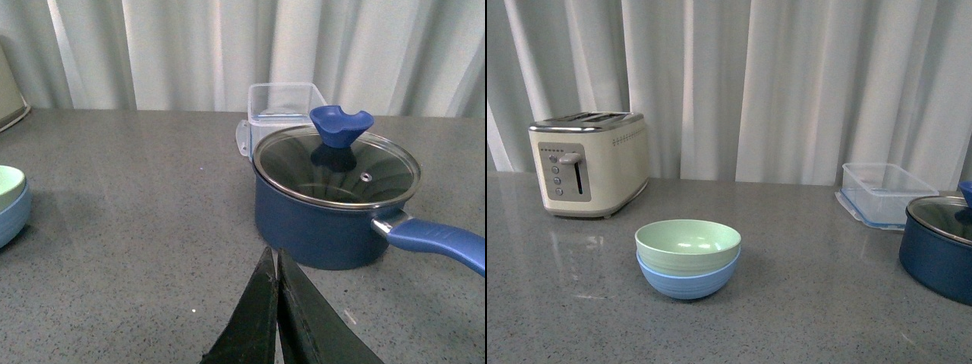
> Find out if the spot at (97, 315) is farther than 100 mm from the camera
Answer yes or no.
Yes.
> what depth is the navy pot at (334, 210) at
Measure in mm.
I'd say 263 mm.
> Can you tell if the spot at (59, 354) is more than 400 mm away from the camera? Answer yes or no.
No.
> Quick sanity check: the spot at (161, 351) more than 110 mm out from the camera? Answer yes or no.
Yes.
> What's the distance from my viewpoint to the spot at (55, 118)? Measure in mm.
About 671 mm from the camera.
